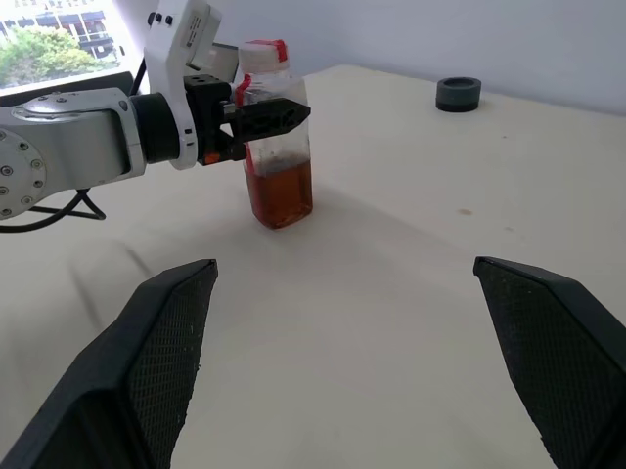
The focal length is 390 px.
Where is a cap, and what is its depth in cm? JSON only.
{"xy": [259, 56], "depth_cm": 30.0}
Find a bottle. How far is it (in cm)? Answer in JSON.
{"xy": [277, 165], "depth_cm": 34.0}
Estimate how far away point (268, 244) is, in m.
0.361
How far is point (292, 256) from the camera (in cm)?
34.2
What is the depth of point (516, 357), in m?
0.083
